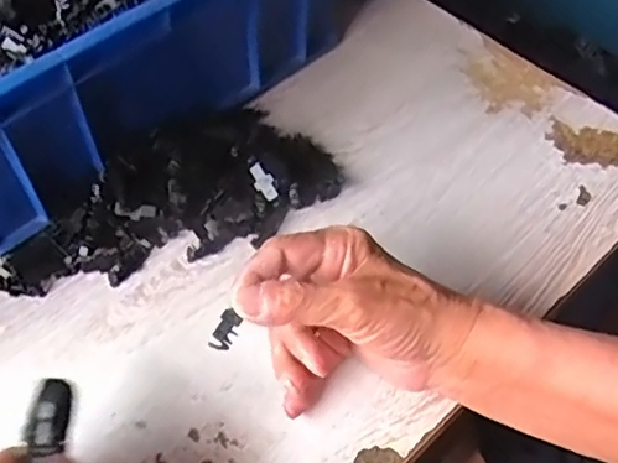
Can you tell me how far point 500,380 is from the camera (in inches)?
14.28

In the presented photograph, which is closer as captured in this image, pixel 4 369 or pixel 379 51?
pixel 4 369

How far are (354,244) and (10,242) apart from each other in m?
0.255

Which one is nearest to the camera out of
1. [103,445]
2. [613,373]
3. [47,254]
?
[613,373]

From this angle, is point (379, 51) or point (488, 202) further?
point (379, 51)

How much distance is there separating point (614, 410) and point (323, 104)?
1.079 feet

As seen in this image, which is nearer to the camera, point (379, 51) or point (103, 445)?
point (103, 445)

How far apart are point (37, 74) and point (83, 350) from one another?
6.65 inches

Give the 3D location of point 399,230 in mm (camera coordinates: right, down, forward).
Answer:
(65, 0, 493)

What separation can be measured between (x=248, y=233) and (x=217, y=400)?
0.411 feet

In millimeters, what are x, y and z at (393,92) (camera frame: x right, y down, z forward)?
(69, -113, 567)

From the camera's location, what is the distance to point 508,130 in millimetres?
543

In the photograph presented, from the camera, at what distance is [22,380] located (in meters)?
0.423

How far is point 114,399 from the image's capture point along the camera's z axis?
0.416 m

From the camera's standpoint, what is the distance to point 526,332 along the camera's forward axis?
1.168 ft

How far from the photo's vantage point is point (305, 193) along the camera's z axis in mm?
512

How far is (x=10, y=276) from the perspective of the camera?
462 mm

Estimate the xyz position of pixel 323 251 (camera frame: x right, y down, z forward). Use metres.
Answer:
(0.008, 0.011, 0.380)

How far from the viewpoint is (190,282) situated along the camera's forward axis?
47.0cm

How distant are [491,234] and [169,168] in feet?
0.766

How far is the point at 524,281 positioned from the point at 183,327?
230mm

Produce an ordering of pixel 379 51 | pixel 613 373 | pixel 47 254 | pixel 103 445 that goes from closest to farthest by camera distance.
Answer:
1. pixel 613 373
2. pixel 103 445
3. pixel 47 254
4. pixel 379 51

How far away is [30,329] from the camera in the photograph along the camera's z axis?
1.466ft
